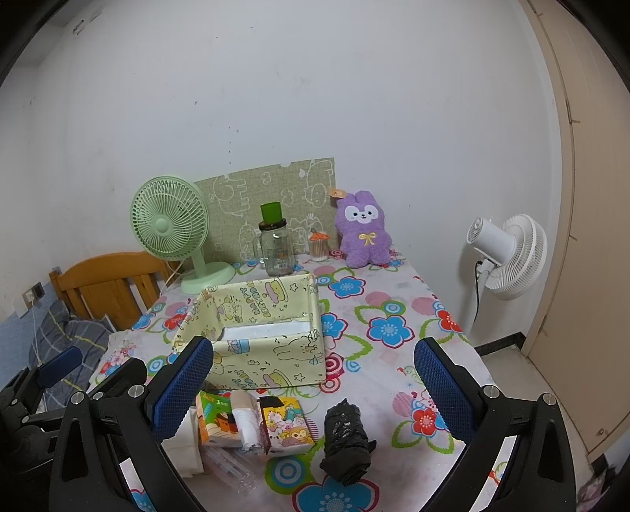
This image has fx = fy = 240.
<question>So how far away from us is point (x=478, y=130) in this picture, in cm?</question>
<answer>57.9 cm</answer>
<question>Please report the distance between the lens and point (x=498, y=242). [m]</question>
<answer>0.557 m</answer>
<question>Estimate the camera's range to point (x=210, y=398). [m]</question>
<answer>0.249 m</answer>
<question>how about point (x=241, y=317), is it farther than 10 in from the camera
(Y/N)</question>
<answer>Y</answer>
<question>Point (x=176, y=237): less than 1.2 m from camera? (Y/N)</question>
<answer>Y</answer>
